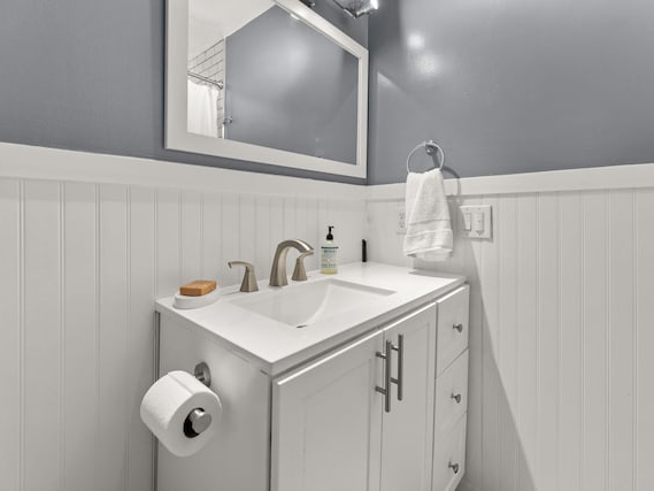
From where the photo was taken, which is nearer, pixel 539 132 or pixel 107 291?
pixel 107 291

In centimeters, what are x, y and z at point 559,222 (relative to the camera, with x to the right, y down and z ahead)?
(74, -7, 100)

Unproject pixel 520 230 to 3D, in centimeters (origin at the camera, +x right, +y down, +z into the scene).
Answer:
(66, -5, 107)

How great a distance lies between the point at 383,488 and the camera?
0.73 m

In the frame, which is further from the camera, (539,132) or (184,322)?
(539,132)

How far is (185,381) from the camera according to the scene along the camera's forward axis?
58 centimetres

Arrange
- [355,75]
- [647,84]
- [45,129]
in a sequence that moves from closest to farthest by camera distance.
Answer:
[45,129]
[647,84]
[355,75]

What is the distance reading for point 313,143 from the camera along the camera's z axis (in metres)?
1.29

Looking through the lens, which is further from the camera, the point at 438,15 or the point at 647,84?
the point at 438,15

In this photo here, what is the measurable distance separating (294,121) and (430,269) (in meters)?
0.78

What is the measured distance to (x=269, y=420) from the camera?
50cm

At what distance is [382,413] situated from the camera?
71 centimetres

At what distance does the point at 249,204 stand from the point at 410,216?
59cm

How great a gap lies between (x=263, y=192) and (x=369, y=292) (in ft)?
1.55

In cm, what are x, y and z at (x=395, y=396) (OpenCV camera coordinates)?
(17, 36, 76)

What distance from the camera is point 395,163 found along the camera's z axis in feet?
4.60

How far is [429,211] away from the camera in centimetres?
118

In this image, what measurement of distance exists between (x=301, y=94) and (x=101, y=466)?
1.27m

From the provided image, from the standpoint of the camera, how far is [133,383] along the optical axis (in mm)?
824

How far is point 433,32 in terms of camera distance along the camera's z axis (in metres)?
1.27

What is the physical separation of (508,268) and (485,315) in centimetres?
19

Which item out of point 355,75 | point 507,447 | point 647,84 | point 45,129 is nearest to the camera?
point 45,129

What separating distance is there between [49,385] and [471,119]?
1.44 meters
